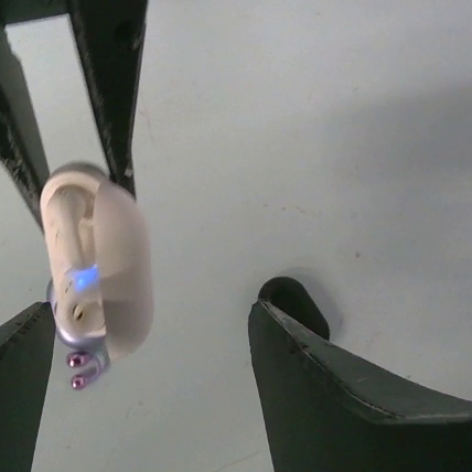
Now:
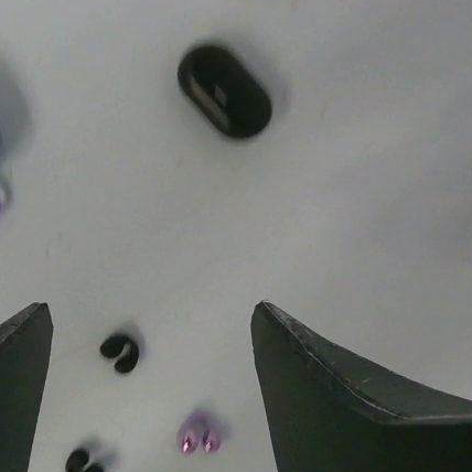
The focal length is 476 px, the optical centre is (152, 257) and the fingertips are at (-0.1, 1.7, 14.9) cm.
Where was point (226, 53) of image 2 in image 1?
[298, 283]
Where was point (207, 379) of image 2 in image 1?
out of view
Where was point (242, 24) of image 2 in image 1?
[313, 265]
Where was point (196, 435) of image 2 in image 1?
out of view
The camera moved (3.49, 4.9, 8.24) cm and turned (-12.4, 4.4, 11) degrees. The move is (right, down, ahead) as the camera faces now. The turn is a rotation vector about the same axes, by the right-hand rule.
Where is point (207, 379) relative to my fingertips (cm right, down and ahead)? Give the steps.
Match in image 1: out of view, so can't triangulate
Estimated depth ≈ 32.0 cm
Right of the camera = (x - centre x) · depth / focal length = (207 - 152) · 32.0 / 476 = 3.7 cm
Down from the camera = (y - centre y) · depth / focal length = (379 - 257) · 32.0 / 476 = 8.2 cm
From the fingertips = (right, down, depth) - fingertips = (3.7, 8.2, 32.0) - (-0.1, 1.7, 14.9) = (3.8, 6.5, 17.1) cm
Between the fingers? no
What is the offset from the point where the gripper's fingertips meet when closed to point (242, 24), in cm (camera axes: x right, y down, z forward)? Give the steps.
Match in image 1: (313, 265)
Lens distortion: small
Without the rotation = (313, 265) rotated by (12.4, -4.4, -11) degrees = (266, 134)
Shift in y = 134 - 24 = 110 px
Pixels from centre = 134 - 257 = -123 px
Depth = (focal length · move down - pixels from centre · move ahead) / shift = (476 · 4.9 - (-123) · 8.24) / 110 = (2332.4 - (-1013.52)) / 110 = 3345.92 / 110 = 30.4 cm
Right of the camera = (x - centre x) · depth / focal length = (242 - 152) · 30.4 / 476 = 5.7 cm
Down from the camera = (y - centre y) · depth / focal length = (24 - 257) · 30.4 / 476 = -14.9 cm
From the fingertips = (right, down, depth) - fingertips = (5.7, -14.9, 30.4) - (-0.1, 1.7, 14.9) = (5.8, -16.6, 15.5) cm
Between the fingers? no
